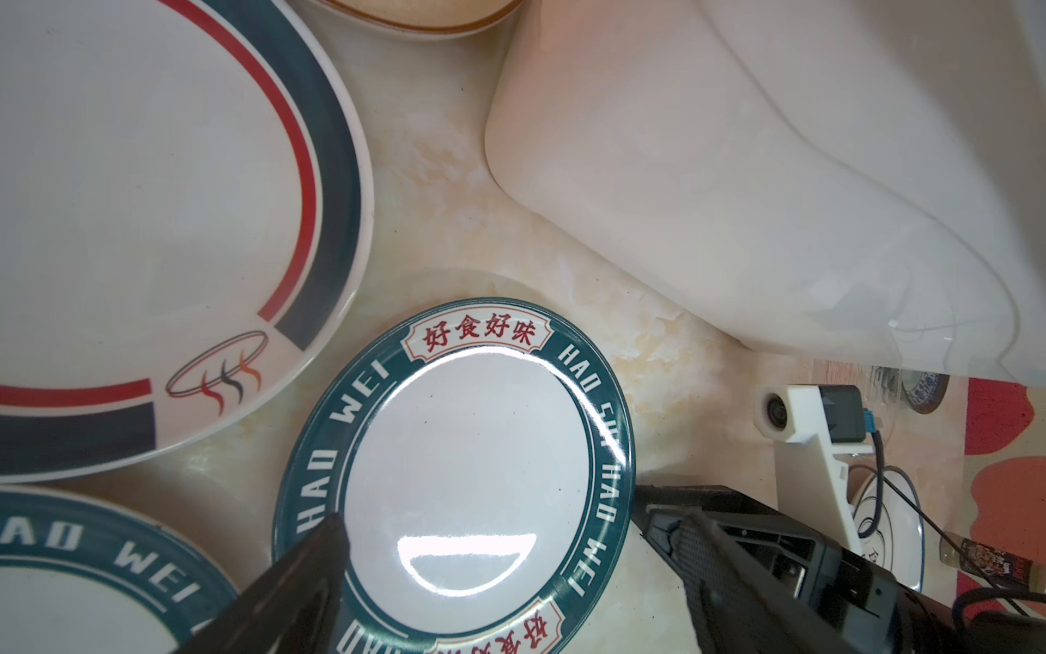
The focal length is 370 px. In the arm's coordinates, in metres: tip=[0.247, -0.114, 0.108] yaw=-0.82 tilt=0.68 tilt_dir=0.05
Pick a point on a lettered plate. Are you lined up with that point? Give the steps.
Lettered plate: pixel (452, 476)
Where the gripper would land, going straight down: (428, 436)
Gap right in the image ≈ 0.012 m
Gap up in the image ≈ -0.019 m
Image right, in the arm's axes = (cos(yaw), sin(yaw)) = (cos(-0.82), sin(-0.82)) = (0.682, -0.731)
Image up, in the arm's axes = (-sin(yaw), cos(yaw)) = (0.731, 0.682)
Move = gap right · image right + gap up · image up = 0.012 · (0.682, -0.731) + (-0.019) · (0.731, 0.682) = (-0.006, -0.022) m
New position = tip + move = (0.247, -0.114) + (-0.006, -0.022) = (0.241, -0.136) m
Distance to move = √((-0.006)² + (-0.022)²) = 0.023 m
Lined up (within 0.02 m)? 0.023 ≥ 0.02, so no
